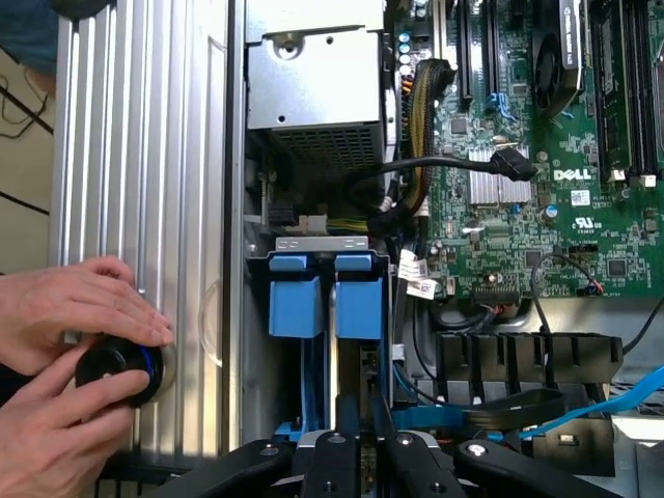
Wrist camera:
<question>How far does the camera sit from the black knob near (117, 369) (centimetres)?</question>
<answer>about 32.0 cm</answer>
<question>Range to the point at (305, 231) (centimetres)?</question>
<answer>about 25.0 cm</answer>
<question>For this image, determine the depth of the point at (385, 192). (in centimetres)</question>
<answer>about 33.7 cm</answer>
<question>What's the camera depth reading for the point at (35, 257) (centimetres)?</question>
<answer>about 139.7 cm</answer>
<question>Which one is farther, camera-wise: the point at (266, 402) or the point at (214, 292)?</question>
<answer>the point at (214, 292)</answer>
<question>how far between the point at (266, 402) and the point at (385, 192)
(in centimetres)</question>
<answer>about 19.3 cm</answer>
